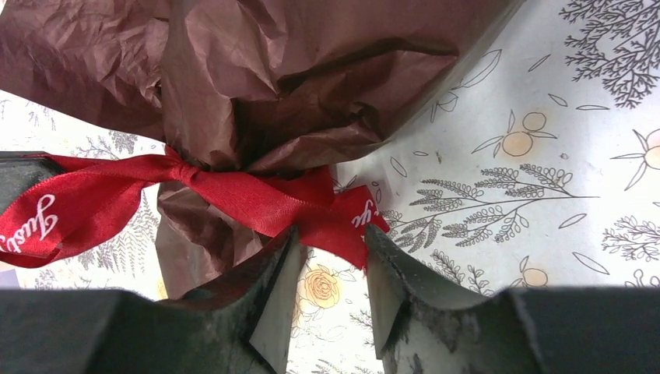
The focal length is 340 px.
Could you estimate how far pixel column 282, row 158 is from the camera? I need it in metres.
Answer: 0.145m
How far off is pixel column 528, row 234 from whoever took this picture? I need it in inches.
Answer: 5.8in
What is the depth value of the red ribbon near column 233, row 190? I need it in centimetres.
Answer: 14.6cm
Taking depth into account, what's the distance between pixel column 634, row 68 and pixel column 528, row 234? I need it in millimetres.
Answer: 73mm
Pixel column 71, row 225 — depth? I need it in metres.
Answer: 0.158m
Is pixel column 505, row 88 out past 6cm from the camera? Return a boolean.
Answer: true
